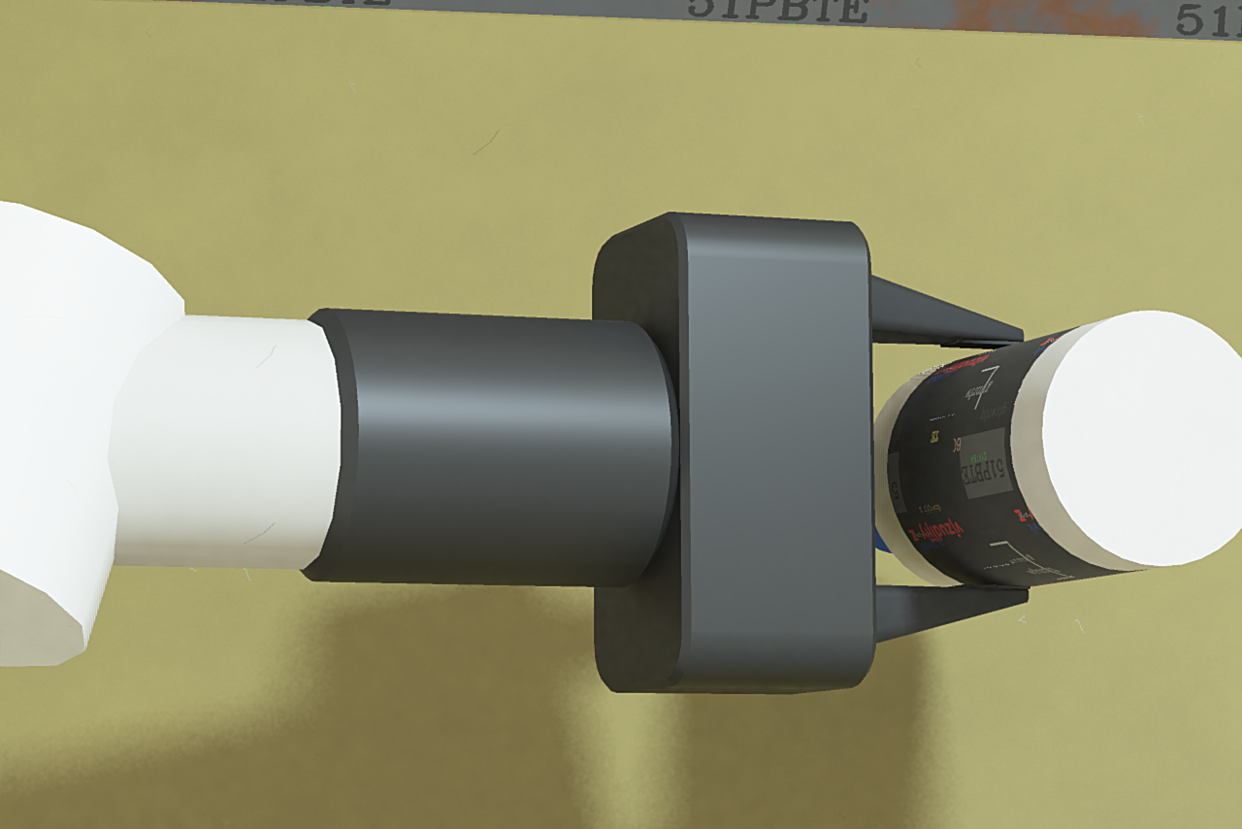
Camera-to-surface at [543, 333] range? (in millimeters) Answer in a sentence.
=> Looking through the camera, the surface at [543, 333] is about 837 millimetres away.
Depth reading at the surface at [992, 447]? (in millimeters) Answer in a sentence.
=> Looking through the camera, the surface at [992, 447] is about 845 millimetres away.
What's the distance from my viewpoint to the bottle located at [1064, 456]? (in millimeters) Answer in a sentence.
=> The z-distance from the camera to the bottle located at [1064, 456] is 824 millimetres.
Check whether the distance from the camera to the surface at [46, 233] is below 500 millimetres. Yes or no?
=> no
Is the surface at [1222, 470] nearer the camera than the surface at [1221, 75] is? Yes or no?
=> yes
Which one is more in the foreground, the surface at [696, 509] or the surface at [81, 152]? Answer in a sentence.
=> Of the two, the surface at [696, 509] and the surface at [81, 152], the one nearest the camera is the surface at [696, 509].
